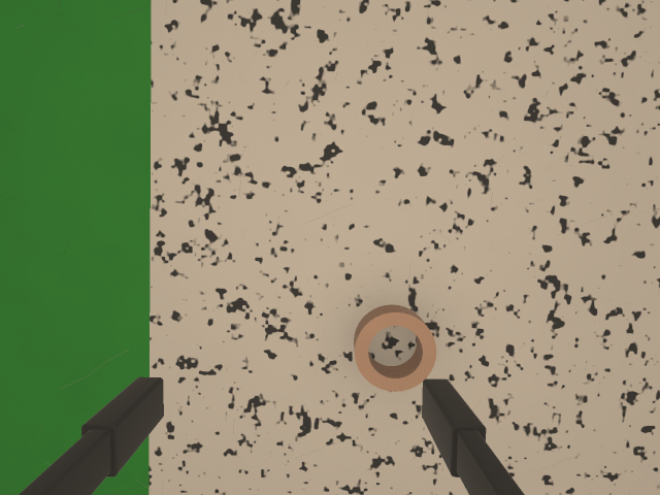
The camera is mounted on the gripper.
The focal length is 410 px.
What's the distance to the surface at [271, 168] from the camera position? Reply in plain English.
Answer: 9.9 inches, roughly.
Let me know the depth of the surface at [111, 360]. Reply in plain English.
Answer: Depth: 10.5 inches.
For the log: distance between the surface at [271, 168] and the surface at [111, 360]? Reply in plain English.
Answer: Somewhere around 6.4 inches.
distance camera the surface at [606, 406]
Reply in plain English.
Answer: About 10.3 inches from the camera.
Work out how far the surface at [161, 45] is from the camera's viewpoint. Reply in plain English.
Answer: It's about 9.7 inches away.
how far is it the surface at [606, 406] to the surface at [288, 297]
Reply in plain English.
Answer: It's about 8.4 inches.
